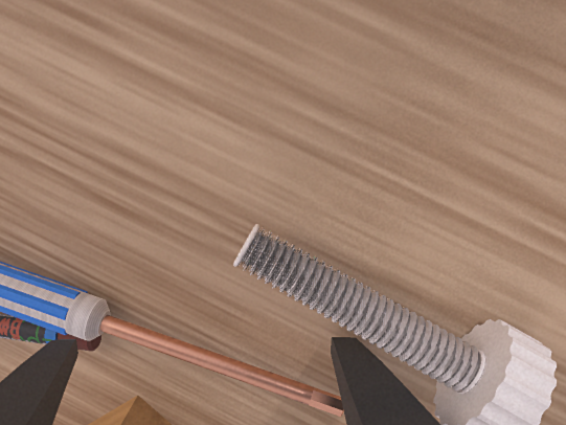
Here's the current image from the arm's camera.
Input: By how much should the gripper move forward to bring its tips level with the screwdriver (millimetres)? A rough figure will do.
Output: Approx. 15 mm.
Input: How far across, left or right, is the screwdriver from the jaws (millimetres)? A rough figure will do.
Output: It comes to 34 mm to the left.
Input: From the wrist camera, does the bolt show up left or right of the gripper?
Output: The bolt? right.
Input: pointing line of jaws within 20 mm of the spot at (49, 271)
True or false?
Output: False.
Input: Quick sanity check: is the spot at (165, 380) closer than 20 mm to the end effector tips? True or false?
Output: False.
